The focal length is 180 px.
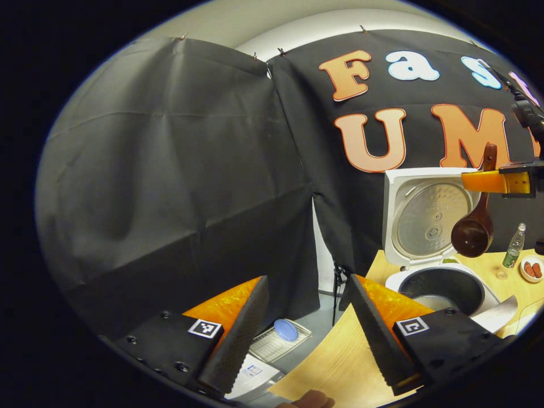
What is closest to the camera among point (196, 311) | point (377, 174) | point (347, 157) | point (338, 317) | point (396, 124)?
point (196, 311)

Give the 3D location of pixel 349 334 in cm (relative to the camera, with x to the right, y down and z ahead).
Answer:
(17.3, 37.6, 31.0)

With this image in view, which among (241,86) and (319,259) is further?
(319,259)

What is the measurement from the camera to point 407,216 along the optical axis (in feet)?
0.906

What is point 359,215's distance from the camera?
2.851 feet

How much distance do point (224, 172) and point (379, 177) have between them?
0.638 m

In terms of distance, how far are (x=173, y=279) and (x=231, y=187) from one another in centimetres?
36.3

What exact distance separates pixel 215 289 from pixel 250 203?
0.348m

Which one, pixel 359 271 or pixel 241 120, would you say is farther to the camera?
pixel 359 271

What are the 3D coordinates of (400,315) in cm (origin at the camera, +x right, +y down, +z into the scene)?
(6.6, 7.1, 6.1)

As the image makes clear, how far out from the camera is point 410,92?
0.430 metres

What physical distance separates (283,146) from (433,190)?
2.369 feet

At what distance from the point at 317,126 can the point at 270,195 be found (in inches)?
20.46

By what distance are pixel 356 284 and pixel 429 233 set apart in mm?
307

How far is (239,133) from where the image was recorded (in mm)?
647

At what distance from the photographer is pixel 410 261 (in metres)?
0.304

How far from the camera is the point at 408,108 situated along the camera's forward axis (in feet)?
1.533

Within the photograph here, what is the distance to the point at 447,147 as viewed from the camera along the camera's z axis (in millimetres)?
394

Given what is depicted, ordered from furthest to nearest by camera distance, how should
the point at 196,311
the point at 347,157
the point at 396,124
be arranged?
the point at 347,157
the point at 396,124
the point at 196,311

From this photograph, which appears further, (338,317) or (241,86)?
(338,317)

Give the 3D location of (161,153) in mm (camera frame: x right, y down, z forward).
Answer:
(-312, -154, 418)

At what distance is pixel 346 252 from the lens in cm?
101.1

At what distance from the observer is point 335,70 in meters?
0.642
